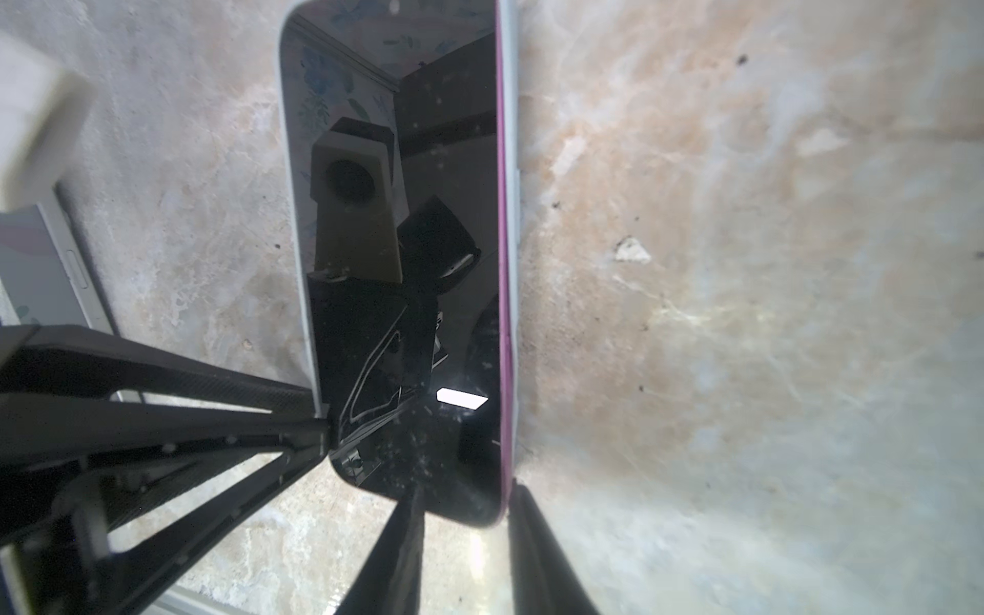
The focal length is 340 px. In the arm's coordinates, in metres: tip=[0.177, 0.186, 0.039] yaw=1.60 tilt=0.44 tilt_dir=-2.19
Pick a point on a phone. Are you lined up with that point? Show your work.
Phone: at (397, 73)
Spot straight below the gripper: (481, 465)
Gap right in the picture ≈ -0.028 m
Gap up in the picture ≈ 0.111 m
Picture right, in the arm's axes = (cos(yaw), sin(yaw)) = (cos(1.60), sin(1.60)) = (-0.029, 1.000)
Picture up, in the arm's axes = (-sin(yaw), cos(yaw)) = (-1.000, -0.029)
Move = gap right × picture right + gap up × picture up = -0.028 × (-0.029, 1.000) + 0.111 × (-1.000, -0.029) = (-0.110, -0.031) m
New position = tip + move = (0.177, 0.186) + (-0.110, -0.031) = (0.067, 0.155) m
Distance to move = √((-0.110)² + (-0.031)²) = 0.114 m
Lined up (within 0.02 m)? 0.114 ≥ 0.02, so no
